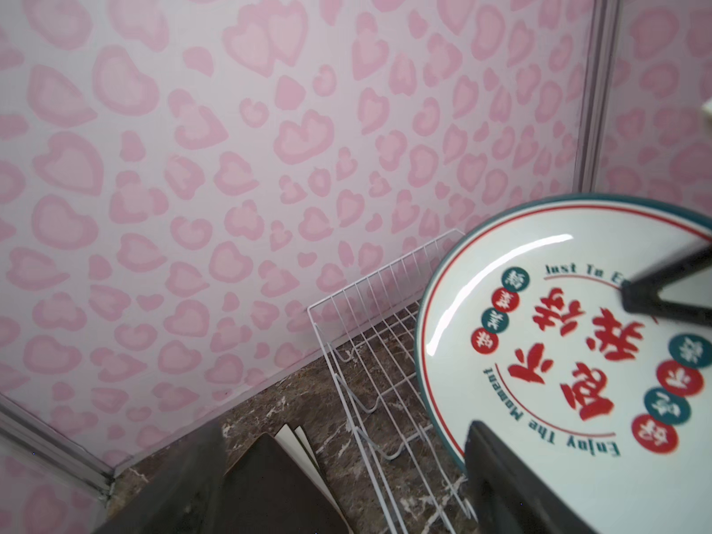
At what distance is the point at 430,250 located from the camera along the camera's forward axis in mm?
662

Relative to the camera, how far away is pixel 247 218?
1.604ft

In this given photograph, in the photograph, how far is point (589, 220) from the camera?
8.39 inches

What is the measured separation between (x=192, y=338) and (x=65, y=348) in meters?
0.18

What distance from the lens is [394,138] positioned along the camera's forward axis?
0.53m

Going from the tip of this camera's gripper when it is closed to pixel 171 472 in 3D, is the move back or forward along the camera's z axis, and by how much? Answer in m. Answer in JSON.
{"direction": "back", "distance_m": 0.026}

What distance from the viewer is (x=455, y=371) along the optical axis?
0.22 m

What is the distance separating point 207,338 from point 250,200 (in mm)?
254

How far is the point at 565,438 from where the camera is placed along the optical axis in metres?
0.19

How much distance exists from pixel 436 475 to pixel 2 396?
0.66m

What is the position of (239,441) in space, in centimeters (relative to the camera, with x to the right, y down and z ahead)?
(-20.7, 28.7, 51.8)

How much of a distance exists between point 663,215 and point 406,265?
1.525ft

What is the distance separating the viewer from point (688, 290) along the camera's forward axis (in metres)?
0.18

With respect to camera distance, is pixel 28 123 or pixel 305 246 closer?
pixel 28 123

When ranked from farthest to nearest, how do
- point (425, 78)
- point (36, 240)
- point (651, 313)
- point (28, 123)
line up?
point (425, 78) > point (36, 240) > point (28, 123) > point (651, 313)

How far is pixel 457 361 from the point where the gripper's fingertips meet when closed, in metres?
0.15

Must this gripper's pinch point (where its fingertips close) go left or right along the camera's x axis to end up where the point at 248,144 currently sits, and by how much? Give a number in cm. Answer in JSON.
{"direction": "left", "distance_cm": 15.9}

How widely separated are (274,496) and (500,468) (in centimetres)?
42.2

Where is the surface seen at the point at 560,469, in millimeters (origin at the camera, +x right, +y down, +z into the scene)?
(120, 111, 182)

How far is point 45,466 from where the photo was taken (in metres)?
0.48

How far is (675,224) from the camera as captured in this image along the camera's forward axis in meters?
0.19

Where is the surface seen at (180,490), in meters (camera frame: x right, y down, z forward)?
(-0.040, 0.048, 0.067)

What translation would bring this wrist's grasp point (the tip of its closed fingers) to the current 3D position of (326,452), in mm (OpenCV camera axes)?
(-41, 219, 369)

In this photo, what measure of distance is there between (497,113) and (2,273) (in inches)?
32.88

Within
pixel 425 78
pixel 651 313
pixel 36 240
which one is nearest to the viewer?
pixel 651 313

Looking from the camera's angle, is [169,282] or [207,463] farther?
[169,282]

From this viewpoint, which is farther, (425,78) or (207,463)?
(425,78)
